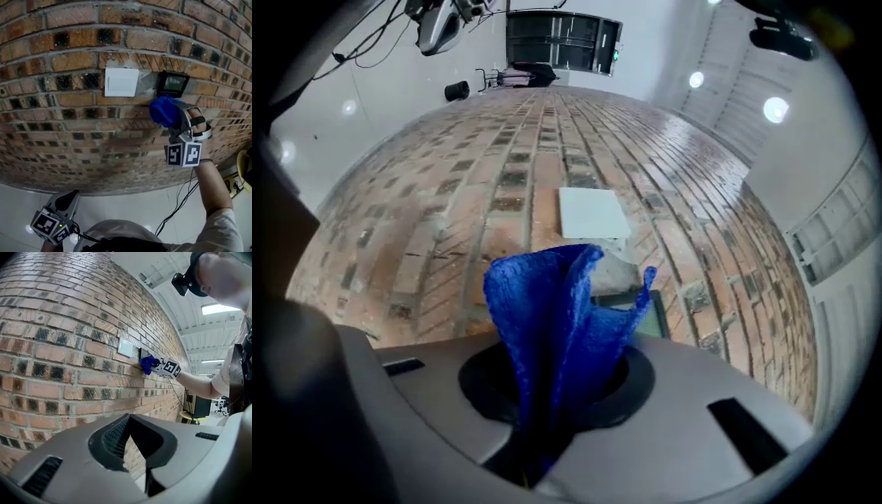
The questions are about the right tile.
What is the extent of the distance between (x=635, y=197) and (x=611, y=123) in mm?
513

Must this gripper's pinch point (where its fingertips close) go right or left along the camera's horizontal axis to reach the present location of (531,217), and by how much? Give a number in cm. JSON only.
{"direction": "left", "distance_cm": 4.0}

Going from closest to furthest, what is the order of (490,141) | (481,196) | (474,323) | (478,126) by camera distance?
1. (474,323)
2. (481,196)
3. (490,141)
4. (478,126)

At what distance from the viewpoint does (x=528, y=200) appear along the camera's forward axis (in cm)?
20.5

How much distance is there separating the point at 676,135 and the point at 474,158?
3.418ft

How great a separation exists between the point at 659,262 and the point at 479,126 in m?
0.672

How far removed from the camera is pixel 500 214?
188 millimetres

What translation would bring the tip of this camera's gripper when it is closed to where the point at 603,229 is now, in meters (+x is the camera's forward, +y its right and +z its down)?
(0.074, 0.053, -0.077)

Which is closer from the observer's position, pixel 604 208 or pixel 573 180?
pixel 604 208

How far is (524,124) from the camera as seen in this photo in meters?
0.401

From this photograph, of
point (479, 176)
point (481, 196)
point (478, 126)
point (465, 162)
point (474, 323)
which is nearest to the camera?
point (474, 323)

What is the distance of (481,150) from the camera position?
28.7 cm

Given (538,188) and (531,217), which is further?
(538,188)

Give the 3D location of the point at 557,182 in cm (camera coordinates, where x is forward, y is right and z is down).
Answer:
(23.5, -1.5, -11.1)

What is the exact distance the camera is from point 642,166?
1.010 feet

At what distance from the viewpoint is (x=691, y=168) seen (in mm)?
368

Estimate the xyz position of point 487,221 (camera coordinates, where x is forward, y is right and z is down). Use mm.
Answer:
(180, -104, -37)

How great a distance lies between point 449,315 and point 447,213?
14.8 cm

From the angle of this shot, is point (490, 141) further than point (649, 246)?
Yes

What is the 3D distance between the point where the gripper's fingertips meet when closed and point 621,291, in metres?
0.076

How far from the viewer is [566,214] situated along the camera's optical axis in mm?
187

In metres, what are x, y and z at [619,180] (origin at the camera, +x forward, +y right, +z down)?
(0.258, 0.098, -0.130)

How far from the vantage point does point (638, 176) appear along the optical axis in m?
0.276

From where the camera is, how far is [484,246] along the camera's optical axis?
16.1 cm

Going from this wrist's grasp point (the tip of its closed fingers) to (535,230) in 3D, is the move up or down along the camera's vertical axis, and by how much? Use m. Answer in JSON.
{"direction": "up", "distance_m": 0.075}

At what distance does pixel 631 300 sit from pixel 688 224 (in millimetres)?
199

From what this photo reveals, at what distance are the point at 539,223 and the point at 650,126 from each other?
91.5 cm
